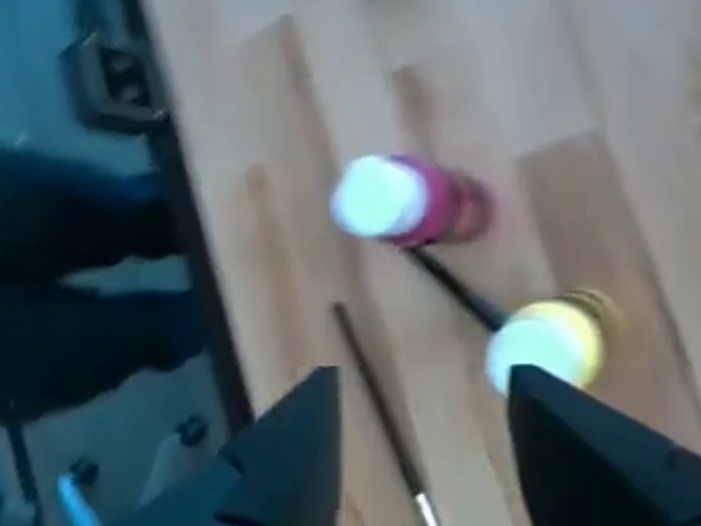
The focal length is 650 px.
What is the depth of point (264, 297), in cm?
36.5
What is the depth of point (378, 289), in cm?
33.3
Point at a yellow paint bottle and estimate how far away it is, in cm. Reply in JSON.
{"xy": [554, 337], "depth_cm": 19.7}
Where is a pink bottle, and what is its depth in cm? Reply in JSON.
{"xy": [408, 201], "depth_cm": 22.0}
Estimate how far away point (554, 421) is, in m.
0.08
